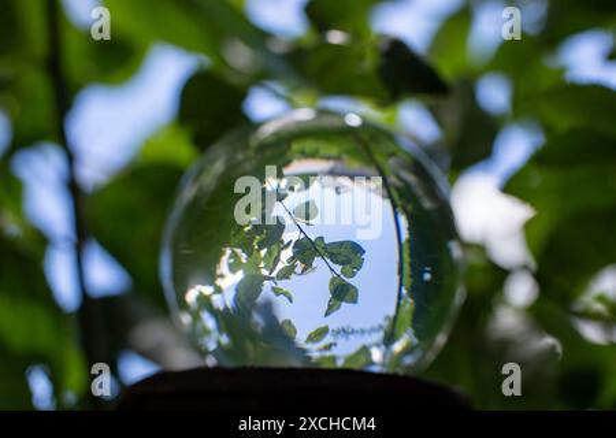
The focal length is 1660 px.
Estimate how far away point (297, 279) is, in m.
0.450
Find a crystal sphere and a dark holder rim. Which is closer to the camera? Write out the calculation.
Crystal sphere: pixel (312, 249), depth ≈ 45.2 cm
Dark holder rim: pixel (288, 390), depth ≈ 41.0 cm
Comparison: 41.0 < 45.2
Answer: dark holder rim
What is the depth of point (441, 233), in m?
0.490
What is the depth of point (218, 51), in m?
0.672
